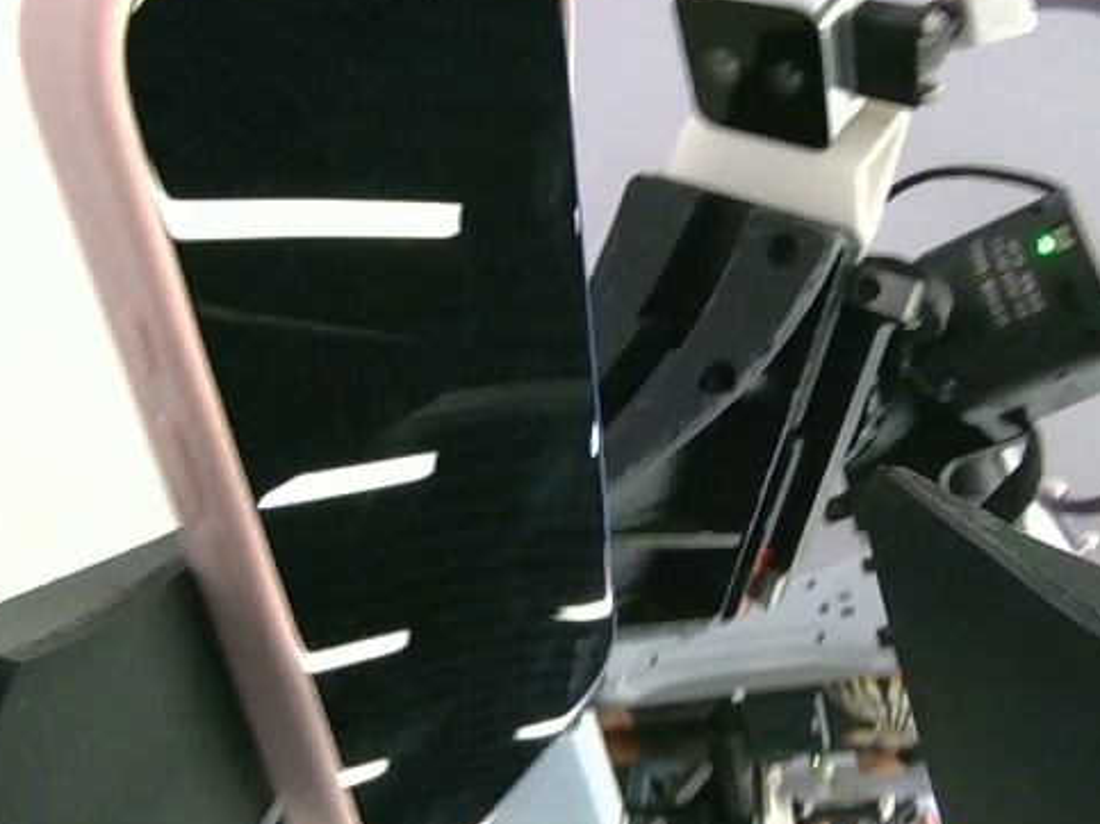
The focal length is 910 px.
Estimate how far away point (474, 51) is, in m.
0.105
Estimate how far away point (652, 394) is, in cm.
20.2
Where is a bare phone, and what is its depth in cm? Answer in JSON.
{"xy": [301, 92], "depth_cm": 9.4}
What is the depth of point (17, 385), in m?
0.369
